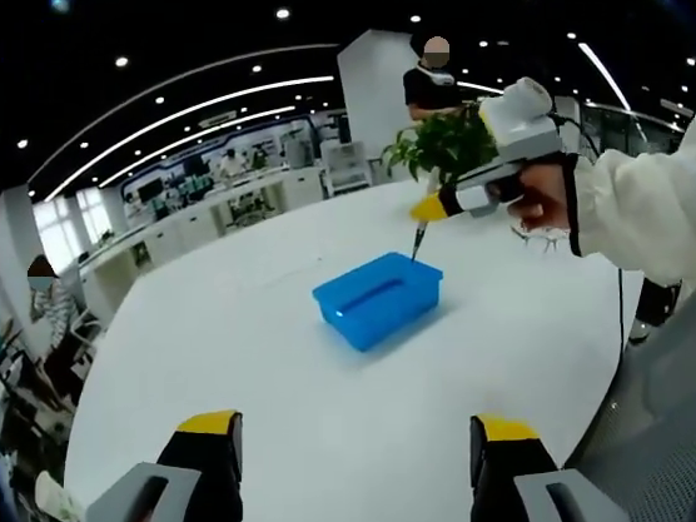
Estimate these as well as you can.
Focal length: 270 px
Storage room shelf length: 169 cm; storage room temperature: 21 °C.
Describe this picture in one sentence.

A hand in a white sleeve holds a gripper device with yellow tips over a blue plastic bin on a white table, with a green plant and an office in the background.

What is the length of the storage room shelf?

The storage room shelf is 169 cm long.

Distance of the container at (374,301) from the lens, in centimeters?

From the lens, the container at (374,301) is about 42.9 cm away.

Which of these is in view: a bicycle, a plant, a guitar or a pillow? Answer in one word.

Plant

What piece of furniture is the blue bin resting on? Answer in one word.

Table

